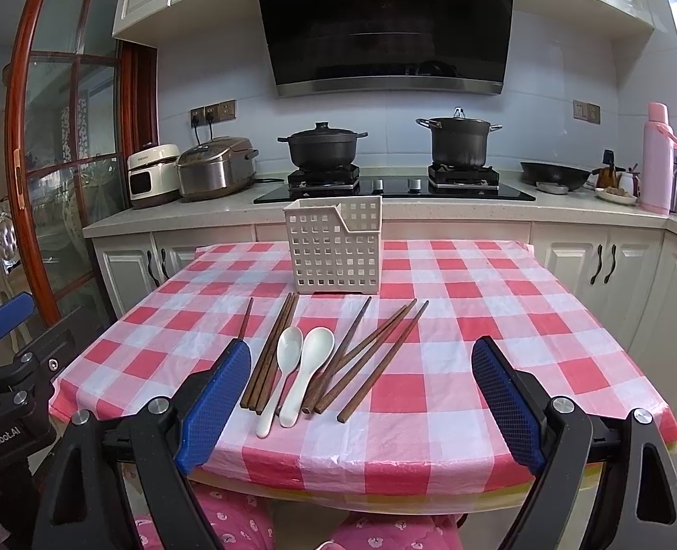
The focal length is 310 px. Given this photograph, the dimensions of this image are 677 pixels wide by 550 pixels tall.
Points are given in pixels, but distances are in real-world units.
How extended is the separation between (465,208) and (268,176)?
926 mm

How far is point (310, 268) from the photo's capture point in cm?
50.1

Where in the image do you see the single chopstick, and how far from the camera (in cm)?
(245,319), 45.7 cm

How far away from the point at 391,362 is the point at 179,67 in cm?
164.4

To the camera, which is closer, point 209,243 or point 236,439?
point 236,439

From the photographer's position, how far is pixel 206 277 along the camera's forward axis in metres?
0.624

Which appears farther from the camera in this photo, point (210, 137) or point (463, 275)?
point (210, 137)

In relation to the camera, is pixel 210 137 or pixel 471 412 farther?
pixel 210 137

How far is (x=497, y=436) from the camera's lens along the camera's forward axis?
22.9 cm

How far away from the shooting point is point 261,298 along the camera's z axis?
0.525 metres

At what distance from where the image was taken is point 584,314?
0.368m

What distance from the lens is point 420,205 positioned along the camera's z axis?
70.3 centimetres

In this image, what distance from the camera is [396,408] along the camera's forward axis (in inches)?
11.17

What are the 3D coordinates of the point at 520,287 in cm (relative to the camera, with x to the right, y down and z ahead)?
(31.8, 2.4, 47.7)

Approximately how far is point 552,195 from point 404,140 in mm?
650

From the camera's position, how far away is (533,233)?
2.300 ft

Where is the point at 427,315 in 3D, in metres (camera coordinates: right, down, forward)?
(0.129, 0.059, 0.435)

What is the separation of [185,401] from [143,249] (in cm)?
104.2
